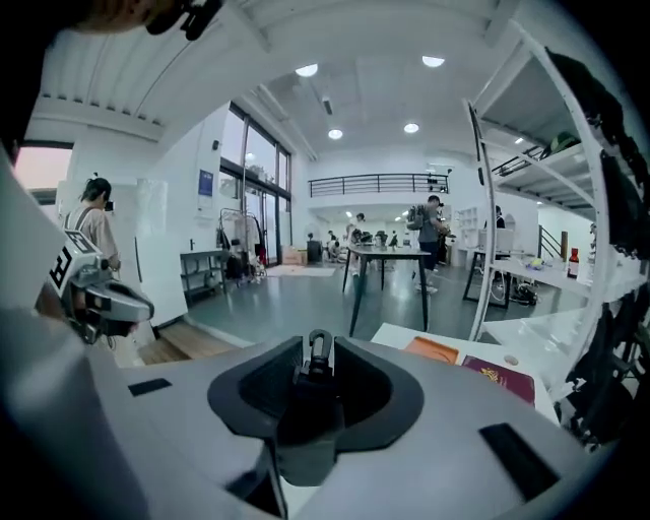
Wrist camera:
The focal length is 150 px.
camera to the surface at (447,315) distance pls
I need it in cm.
Estimated at 144.8 centimetres.

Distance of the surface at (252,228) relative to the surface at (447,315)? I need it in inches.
Straight line: 139.3 inches.

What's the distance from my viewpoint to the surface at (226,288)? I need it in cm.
Maybe 249.6 centimetres.

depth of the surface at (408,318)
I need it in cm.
Roughly 150.7 centimetres.

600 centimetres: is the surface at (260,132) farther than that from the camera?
Nope

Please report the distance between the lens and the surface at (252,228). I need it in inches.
Close to 117.1 inches.

